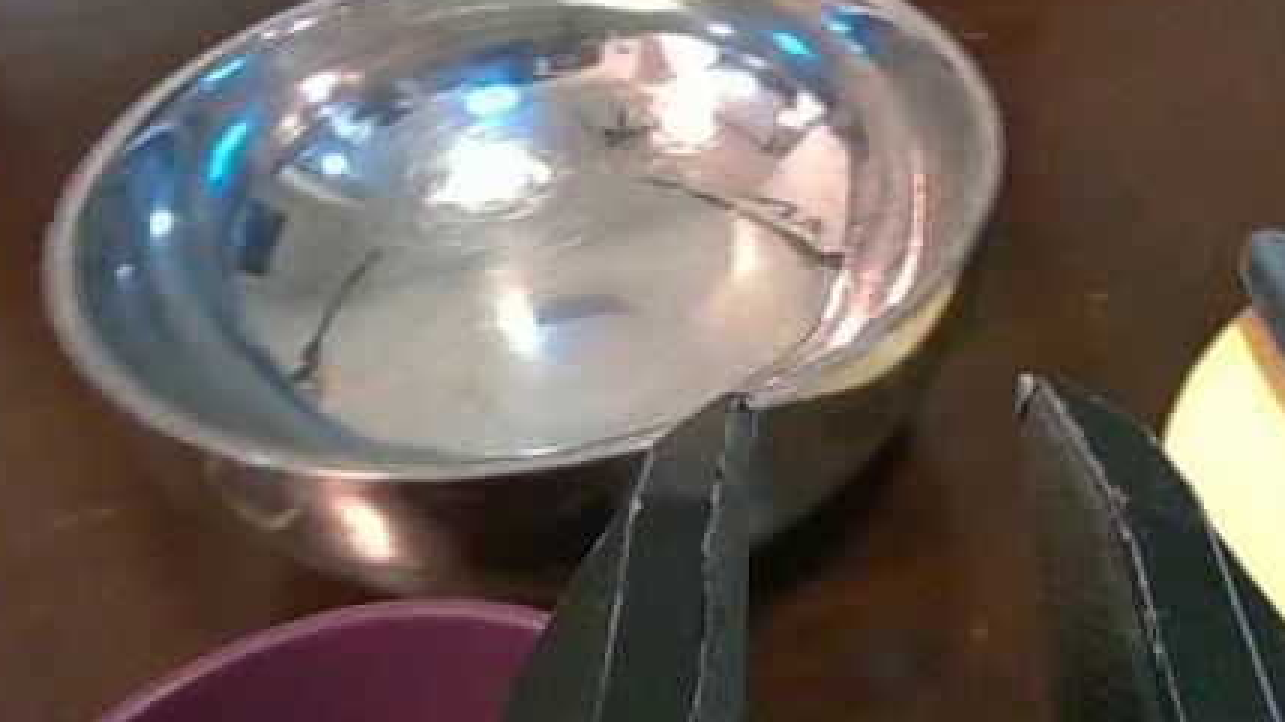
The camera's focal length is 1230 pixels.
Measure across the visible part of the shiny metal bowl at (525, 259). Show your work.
Real size ≈ 16.8 cm
Endpoints: (59, 334), (996, 184)
Size in pixels = sqrt((996 - 59)^2 + (334 - 184)^2) = 949 px
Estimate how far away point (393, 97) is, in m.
0.29
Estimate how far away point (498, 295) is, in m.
0.28
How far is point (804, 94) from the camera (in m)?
0.28
